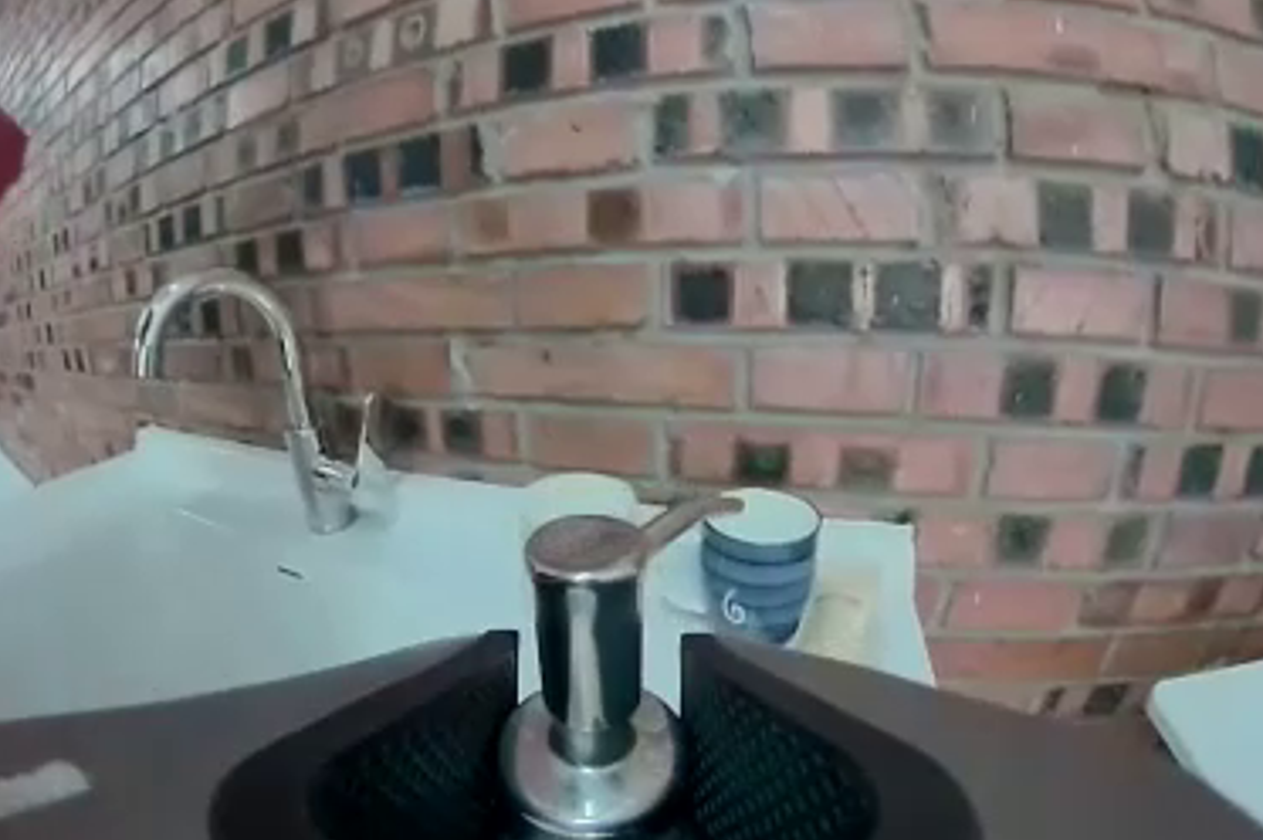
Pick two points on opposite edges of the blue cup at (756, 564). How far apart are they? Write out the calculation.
Real size ~ 6.9 cm
Endpoints: (701, 553), (810, 575)
Size in the image = sqrt((810 - 701)**2 + (575 - 553)**2) = 111 px
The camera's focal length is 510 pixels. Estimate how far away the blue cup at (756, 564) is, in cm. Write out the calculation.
Distance from the camera = focal length * real size / size in the image = 510 * 6.9 / 111 = 31.7 cm
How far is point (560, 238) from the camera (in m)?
0.40
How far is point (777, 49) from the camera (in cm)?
31.1
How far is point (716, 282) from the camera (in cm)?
36.6
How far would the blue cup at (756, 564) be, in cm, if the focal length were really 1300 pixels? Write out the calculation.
Distance from the camera = focal length * real size / size in the image = 1300 * 6.9 / 111 = 80.8 cm
